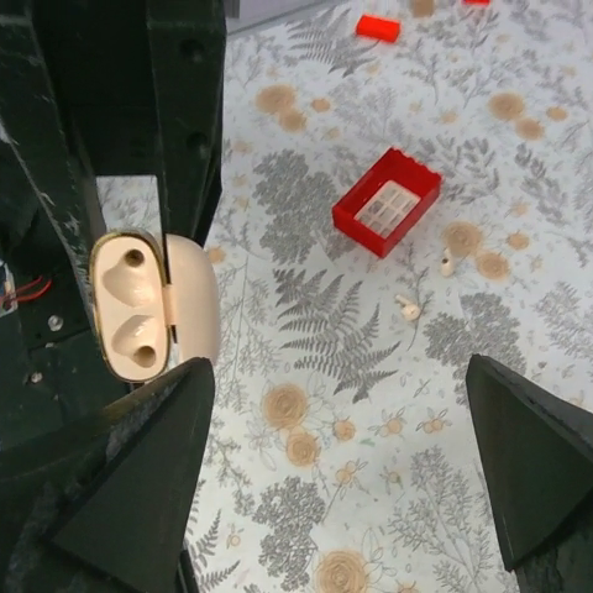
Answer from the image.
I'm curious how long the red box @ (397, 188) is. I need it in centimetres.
10.5
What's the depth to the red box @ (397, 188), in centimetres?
56.1
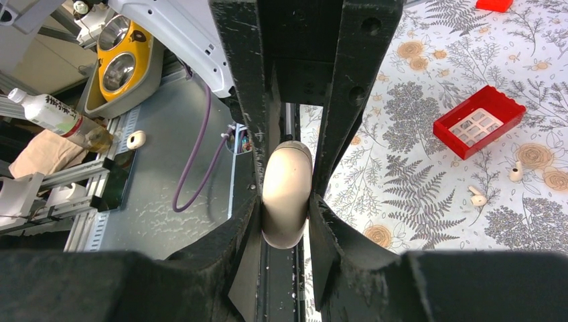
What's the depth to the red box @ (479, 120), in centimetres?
43.6
